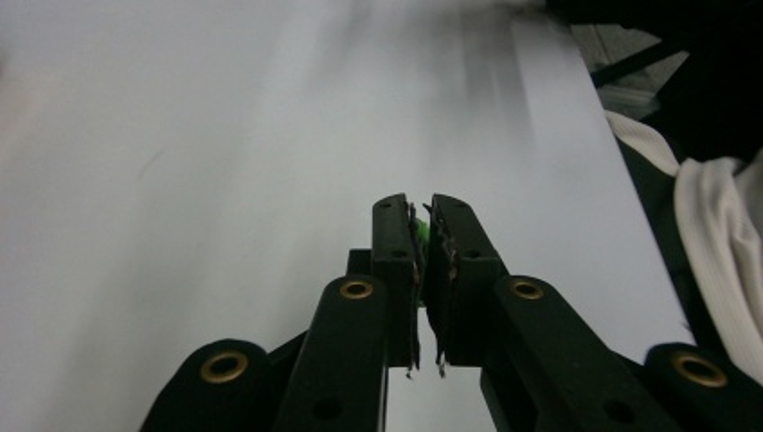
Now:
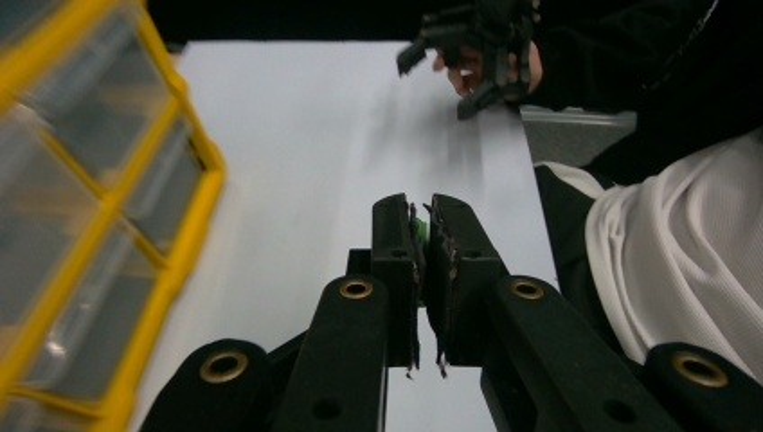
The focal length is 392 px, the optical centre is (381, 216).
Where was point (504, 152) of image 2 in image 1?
[558, 83]
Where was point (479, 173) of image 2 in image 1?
[522, 113]
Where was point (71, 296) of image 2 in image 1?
out of view
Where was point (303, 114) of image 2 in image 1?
out of view
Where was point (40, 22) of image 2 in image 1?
out of view
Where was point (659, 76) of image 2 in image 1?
out of view
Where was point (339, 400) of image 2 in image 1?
on the gripper
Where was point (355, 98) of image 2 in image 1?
out of view
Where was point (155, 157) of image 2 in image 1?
out of view
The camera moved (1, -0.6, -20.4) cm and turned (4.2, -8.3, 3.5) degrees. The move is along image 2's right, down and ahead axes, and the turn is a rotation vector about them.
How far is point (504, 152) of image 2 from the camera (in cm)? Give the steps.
In image 1: (558, 83)
Lens distortion: small
With the camera's turn undone = (558, 83) rotated by (-4.2, 8.3, -3.5) degrees = (618, 92)
Disparity in x = 618 − 504 = 114 px
Pixels from centre = 618 − 381 = 237 px
Depth = (focal length × move right − pixels from centre × move ahead) ÷ disparity = (392 × 1 − 237 × (-20.4)) ÷ 114 = (392 − (-4834.8)) ÷ 114 = 5226.8 ÷ 114 = 45.8 cm
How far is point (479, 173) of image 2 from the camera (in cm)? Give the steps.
In image 1: (522, 113)
Lens distortion: small
With the camera's turn undone = (522, 113) rotated by (-4.2, 8.3, -3.5) degrees = (581, 127)
Disparity in x = 581 − 479 = 102 px
Pixels from centre = 581 − 381 = 200 px
Depth = (focal length × move right − pixels from centre × move ahead) ÷ disparity = (392 × 1 − 200 × (-20.4)) ÷ 102 = (392 − (-4080)) ÷ 102 = 4472 ÷ 102 = 43.8 cm
